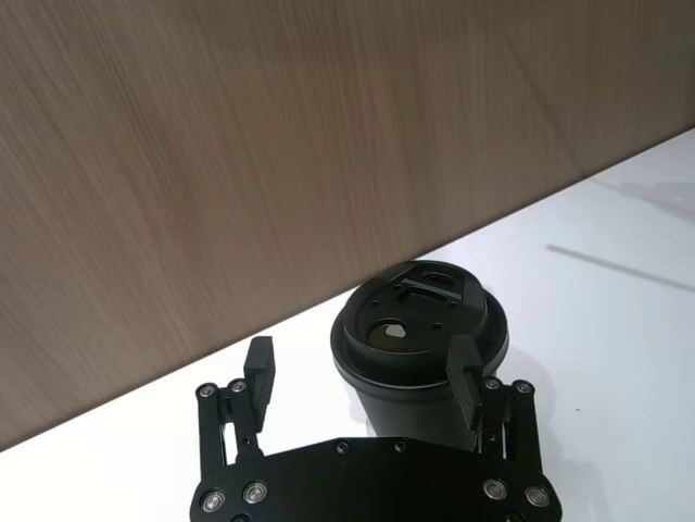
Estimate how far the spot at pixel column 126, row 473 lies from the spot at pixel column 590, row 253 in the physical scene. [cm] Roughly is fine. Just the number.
43
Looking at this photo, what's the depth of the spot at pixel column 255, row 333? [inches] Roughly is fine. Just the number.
16
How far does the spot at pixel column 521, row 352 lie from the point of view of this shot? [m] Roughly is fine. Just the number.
0.32
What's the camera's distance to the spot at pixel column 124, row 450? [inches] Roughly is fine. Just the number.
13
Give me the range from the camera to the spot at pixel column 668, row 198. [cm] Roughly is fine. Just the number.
46
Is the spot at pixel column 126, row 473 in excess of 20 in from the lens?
no
